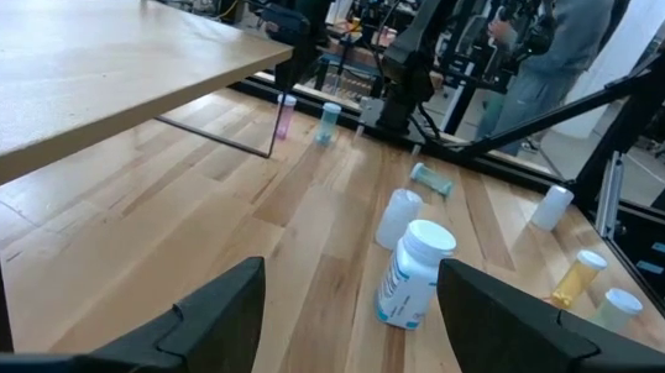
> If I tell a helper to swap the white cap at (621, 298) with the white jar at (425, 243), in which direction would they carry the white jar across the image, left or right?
right
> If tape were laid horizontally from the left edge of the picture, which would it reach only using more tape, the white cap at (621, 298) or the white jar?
the white cap
